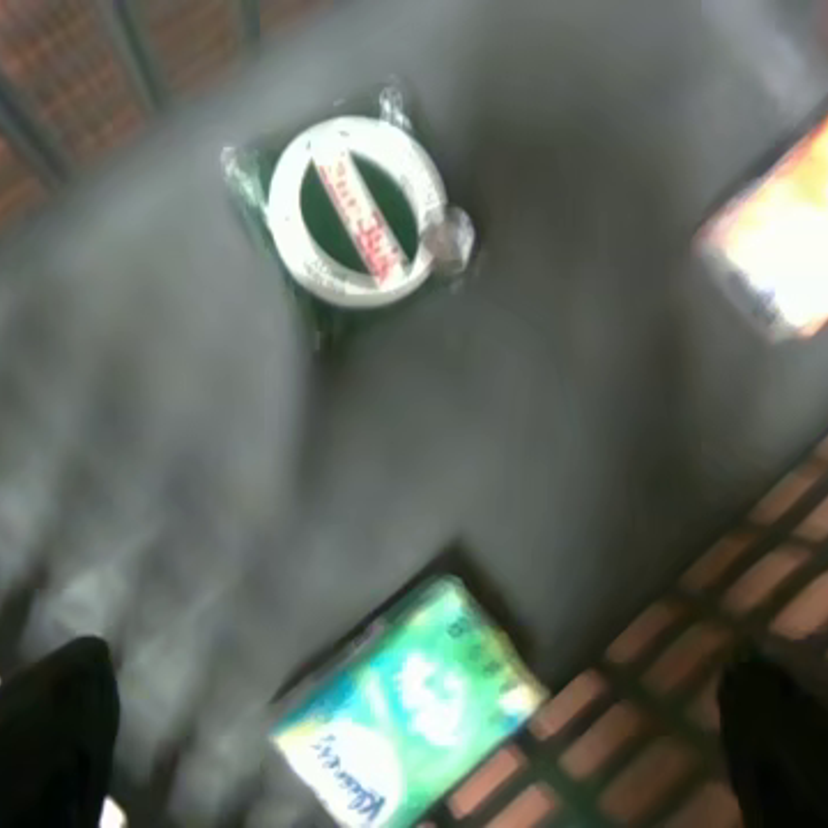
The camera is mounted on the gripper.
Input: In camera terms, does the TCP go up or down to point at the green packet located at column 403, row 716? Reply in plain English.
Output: It has to go down to point at the green packet located at column 403, row 716.
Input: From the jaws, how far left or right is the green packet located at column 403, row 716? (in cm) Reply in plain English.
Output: My estimate is 0.2 cm left.
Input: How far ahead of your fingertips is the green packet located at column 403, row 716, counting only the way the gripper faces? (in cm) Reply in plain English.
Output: About 9.5 cm, forward only.
